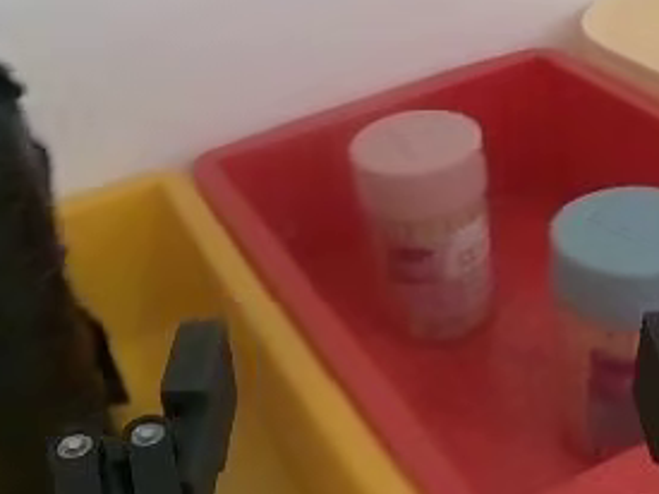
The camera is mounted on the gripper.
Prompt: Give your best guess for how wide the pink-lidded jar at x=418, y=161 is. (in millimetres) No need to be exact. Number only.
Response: 45

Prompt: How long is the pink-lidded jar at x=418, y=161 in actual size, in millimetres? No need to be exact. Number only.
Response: 92

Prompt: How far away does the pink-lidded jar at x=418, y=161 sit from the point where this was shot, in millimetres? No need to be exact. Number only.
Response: 349

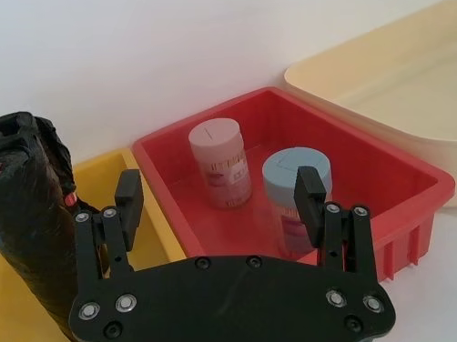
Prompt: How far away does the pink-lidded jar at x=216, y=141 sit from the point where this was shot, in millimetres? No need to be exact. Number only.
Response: 333

